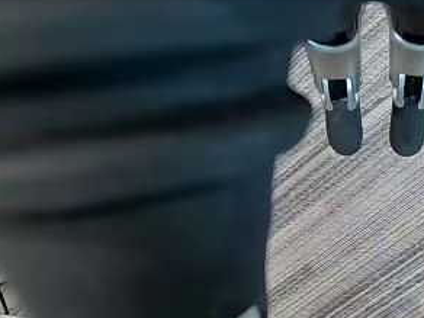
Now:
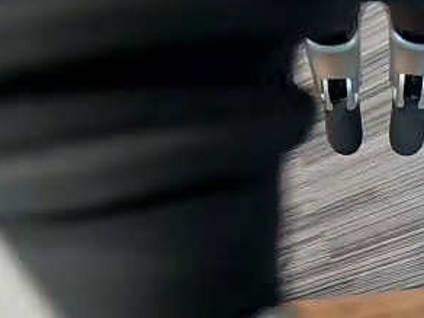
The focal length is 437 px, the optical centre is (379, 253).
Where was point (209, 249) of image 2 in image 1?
on the gripper
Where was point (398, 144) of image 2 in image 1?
on the gripper
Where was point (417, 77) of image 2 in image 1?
on the gripper
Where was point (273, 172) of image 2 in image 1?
on the gripper
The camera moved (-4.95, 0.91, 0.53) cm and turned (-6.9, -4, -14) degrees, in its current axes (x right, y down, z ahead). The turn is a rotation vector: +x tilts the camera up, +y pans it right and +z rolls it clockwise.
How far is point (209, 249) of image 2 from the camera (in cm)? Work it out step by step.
Match in image 1: it moves with the camera, so can't triangulate
Depth ~ 6.1 cm
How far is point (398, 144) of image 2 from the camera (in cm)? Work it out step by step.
Match in image 1: it moves with the camera, so can't triangulate
Depth ~ 18.2 cm
